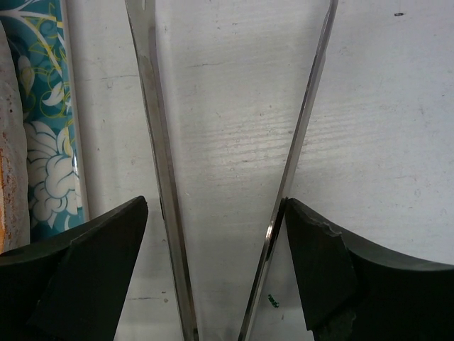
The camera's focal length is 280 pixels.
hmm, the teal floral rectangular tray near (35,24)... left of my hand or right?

Left.

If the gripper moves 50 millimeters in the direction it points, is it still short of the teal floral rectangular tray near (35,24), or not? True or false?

True.

